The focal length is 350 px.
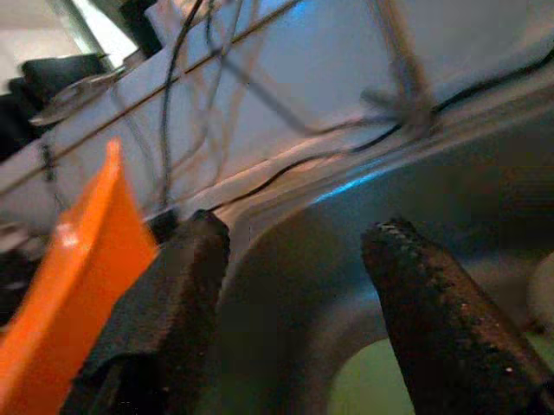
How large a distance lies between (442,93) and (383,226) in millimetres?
395

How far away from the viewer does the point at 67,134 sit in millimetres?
541

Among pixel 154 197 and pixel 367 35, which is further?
pixel 154 197

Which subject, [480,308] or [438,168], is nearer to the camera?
[480,308]

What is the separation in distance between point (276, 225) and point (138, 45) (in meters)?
0.362

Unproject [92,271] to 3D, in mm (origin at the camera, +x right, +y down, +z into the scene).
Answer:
(-78, 29, 146)

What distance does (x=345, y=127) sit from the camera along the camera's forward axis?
0.459 meters

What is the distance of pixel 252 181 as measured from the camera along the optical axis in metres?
0.525

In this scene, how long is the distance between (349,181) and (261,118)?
16.0 cm

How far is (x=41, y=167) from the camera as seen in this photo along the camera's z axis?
0.597m

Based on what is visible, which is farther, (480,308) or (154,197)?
(154,197)

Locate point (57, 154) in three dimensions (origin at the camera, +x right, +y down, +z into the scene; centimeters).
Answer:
(-36.2, -8.1, 56.7)

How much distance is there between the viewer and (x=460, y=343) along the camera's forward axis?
0.198ft

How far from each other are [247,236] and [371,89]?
23.9 cm

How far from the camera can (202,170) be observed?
1.773ft

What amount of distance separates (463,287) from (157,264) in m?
0.062

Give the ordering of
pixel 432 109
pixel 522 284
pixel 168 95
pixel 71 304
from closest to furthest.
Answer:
pixel 71 304 → pixel 522 284 → pixel 432 109 → pixel 168 95

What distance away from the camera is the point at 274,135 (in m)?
0.492

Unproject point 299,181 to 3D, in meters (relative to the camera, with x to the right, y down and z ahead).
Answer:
(0.031, -0.029, 0.467)

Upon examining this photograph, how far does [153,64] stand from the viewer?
1.481 ft

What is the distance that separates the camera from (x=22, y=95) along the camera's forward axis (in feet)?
2.008

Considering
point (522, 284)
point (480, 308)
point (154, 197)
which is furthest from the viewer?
point (154, 197)

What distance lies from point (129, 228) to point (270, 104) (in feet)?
1.099
